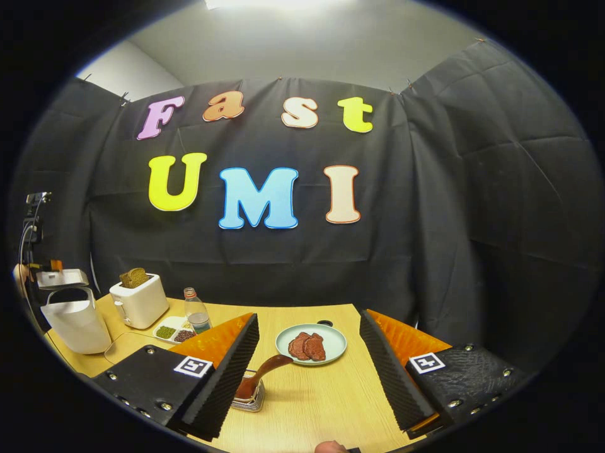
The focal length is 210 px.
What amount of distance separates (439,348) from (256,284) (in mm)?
897

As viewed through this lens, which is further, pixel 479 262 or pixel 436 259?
pixel 436 259

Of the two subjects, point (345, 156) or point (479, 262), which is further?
point (345, 156)

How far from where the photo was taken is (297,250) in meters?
0.907

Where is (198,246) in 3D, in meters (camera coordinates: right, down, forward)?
(-0.490, 0.104, 0.872)

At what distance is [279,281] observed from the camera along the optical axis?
89.6cm

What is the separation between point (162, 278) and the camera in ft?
2.753

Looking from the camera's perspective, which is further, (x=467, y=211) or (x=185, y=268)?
(x=185, y=268)

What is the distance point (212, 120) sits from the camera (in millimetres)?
860

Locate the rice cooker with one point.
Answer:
(69, 318)

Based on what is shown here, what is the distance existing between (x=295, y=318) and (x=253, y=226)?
1.570ft

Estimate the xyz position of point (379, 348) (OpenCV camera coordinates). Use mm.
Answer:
(45, 81, 93)

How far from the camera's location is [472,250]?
0.602 m

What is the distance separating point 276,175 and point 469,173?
887 millimetres

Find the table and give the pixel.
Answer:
(318,402)

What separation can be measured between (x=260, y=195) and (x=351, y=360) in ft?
2.648

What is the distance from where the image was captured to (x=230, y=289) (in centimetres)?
87.8

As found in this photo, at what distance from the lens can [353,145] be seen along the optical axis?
37.60 inches

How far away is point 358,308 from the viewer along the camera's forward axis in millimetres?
903
